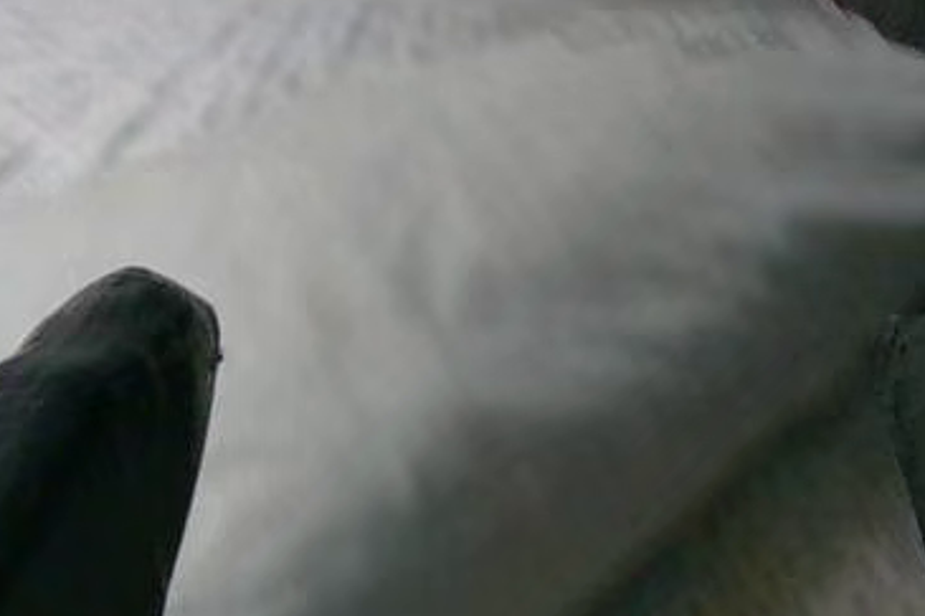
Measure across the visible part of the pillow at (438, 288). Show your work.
True span: about 25.9 cm
Edges: (285, 106), (653, 542)
Span in the image = sqrt((653 - 285)^2 + (542 - 106)^2) = 571 px
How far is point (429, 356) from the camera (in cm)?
34.5
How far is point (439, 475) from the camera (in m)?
0.318
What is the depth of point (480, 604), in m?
0.332
